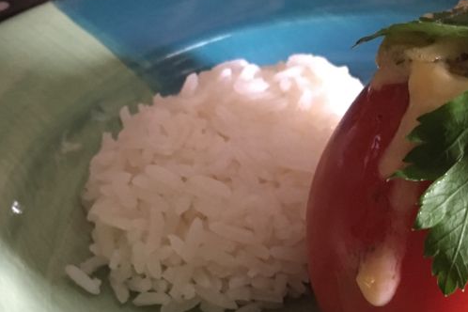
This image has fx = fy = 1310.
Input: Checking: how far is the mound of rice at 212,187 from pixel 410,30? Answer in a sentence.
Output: A string stretched from the mound of rice at 212,187 to pixel 410,30 would measure 79 mm.
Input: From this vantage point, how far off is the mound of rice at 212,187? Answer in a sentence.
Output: The camera depth at the mound of rice at 212,187 is 301 mm.
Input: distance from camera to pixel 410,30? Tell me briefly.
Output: The distance from the camera to pixel 410,30 is 238 mm.
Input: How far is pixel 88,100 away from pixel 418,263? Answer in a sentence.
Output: Measured point to point, pixel 88,100 and pixel 418,263 are 125 mm apart.
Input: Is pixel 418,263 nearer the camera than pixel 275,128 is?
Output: yes
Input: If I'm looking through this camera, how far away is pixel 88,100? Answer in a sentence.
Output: In this image, the depth of pixel 88,100 is roughly 332 mm.
